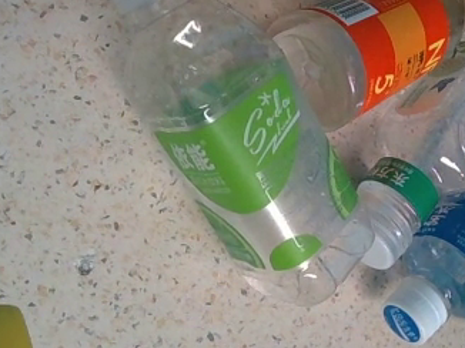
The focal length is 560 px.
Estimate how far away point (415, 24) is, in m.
0.270
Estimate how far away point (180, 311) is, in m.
0.255
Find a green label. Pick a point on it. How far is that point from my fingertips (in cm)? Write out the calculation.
Where the fingertips would meet: at (302, 337), depth ≈ 9.3 cm
Green label: at (395, 173), depth ≈ 29.3 cm
Forward = object depth − fingertip depth = 29.3 − 9.3 = 20.0 cm
Right of the fingertips ≈ 5.2 cm
Down from the fingertips ≈ -1.3 cm
Distance = √(forward² + right² + down²) = √(20.0² + 5.2² + (-1.3)²) = 20.7 cm
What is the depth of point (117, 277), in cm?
23.7
